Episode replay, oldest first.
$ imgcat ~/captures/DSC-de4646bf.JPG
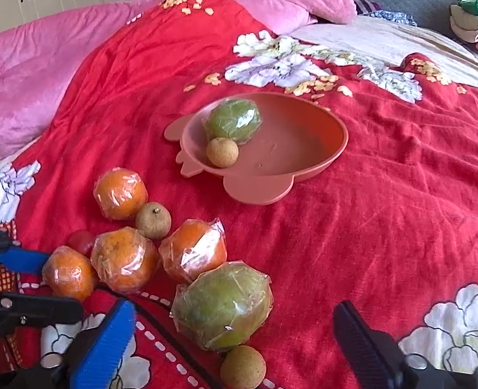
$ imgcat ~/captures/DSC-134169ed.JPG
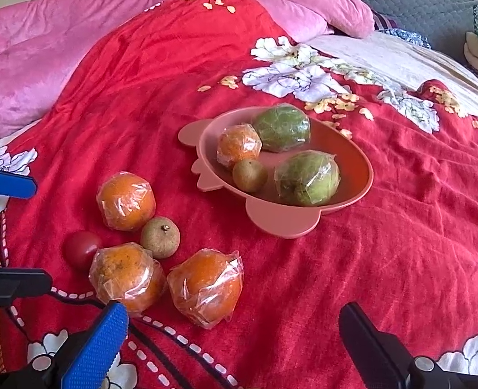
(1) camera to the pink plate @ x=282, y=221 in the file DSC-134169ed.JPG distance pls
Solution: 169mm.
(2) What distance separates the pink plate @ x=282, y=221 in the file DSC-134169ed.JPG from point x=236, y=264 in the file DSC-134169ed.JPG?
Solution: 45mm.
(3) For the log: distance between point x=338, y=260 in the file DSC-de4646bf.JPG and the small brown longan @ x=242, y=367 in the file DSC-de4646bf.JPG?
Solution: 82mm.
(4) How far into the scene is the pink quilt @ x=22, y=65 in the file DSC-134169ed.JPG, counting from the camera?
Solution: 309mm.
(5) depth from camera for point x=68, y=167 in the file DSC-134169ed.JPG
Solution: 223mm.
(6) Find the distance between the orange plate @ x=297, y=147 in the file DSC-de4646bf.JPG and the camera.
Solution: 254mm.
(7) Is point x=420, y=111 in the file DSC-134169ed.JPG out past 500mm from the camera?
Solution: No.
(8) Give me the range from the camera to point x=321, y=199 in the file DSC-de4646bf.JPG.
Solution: 188mm.
